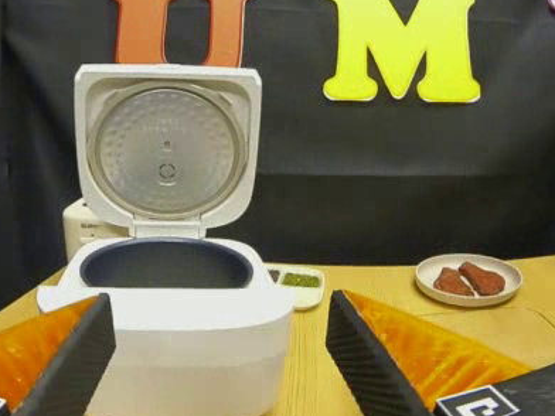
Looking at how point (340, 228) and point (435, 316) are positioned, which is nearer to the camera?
point (435, 316)

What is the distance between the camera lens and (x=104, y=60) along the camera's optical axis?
828 mm

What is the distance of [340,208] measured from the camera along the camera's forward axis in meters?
0.909

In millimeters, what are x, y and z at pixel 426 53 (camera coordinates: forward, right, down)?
(828, 310, -339)

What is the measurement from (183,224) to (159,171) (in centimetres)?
8.4

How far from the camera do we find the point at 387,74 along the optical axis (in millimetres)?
844

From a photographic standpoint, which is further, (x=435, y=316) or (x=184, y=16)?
(x=184, y=16)

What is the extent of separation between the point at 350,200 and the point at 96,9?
695 millimetres

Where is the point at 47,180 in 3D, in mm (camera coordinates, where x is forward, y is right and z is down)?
(889, -494, -47)

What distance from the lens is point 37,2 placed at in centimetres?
75.7

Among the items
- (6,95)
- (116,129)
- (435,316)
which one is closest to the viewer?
(116,129)

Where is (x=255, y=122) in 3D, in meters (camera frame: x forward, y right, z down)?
(0.536, -0.026, -0.117)

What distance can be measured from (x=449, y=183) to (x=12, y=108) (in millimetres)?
942

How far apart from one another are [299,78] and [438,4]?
1.134 ft

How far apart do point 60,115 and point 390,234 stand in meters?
0.736

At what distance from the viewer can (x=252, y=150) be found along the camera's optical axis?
55.5cm

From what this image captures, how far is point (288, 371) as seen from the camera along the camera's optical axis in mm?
490

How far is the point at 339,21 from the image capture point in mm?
819

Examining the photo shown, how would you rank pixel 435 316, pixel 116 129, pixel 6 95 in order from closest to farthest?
pixel 116 129, pixel 435 316, pixel 6 95

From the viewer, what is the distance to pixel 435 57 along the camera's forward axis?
32.66 inches

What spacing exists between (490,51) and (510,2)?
14.0 centimetres

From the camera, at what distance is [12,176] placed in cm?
86.4

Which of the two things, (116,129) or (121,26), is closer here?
(116,129)
